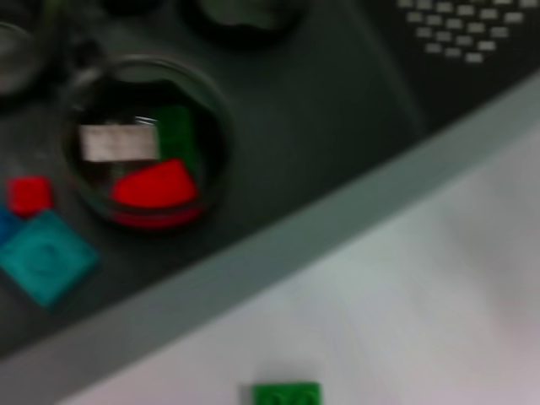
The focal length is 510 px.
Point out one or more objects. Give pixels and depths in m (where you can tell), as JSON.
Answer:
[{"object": "red block", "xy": [29, 195], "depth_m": 0.234}, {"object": "teal block", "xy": [47, 257], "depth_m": 0.229}, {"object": "glass cup", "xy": [143, 143]}]

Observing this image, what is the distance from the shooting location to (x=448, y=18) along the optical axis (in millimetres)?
264

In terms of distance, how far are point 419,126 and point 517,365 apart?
0.446 ft

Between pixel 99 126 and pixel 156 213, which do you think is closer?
pixel 156 213

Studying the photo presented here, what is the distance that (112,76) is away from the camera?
0.233 m

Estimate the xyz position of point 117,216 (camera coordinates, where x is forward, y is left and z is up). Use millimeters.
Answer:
(213, 61, -5)

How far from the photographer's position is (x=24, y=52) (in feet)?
0.737

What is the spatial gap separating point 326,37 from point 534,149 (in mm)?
139

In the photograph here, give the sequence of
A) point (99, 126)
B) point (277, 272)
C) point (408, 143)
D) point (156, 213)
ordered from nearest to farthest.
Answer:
point (277, 272) < point (156, 213) < point (99, 126) < point (408, 143)

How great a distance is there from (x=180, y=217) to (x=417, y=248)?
13.1 centimetres

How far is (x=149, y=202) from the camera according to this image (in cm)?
24.3

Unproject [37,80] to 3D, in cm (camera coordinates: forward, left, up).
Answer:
(24.3, 10.6, 5.9)

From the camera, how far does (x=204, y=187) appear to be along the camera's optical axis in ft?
0.841

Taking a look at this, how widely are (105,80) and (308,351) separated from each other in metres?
0.158

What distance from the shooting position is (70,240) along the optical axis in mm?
232

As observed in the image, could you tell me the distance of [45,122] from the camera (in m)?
0.252

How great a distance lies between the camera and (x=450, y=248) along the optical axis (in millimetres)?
279
